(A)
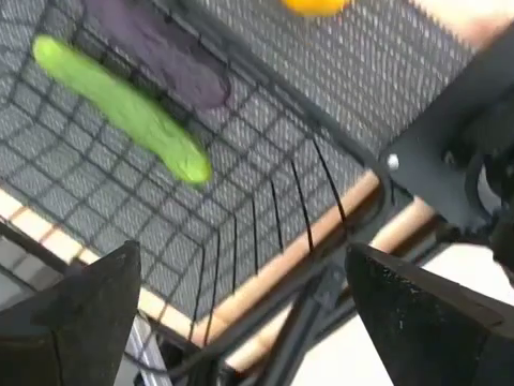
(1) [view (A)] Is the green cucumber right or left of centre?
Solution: left
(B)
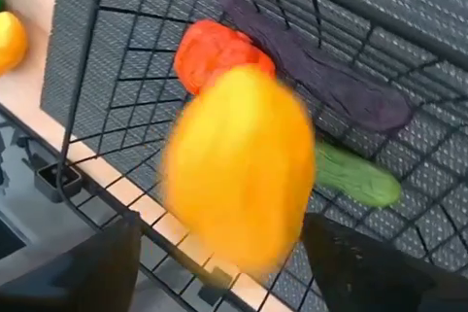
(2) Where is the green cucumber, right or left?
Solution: right
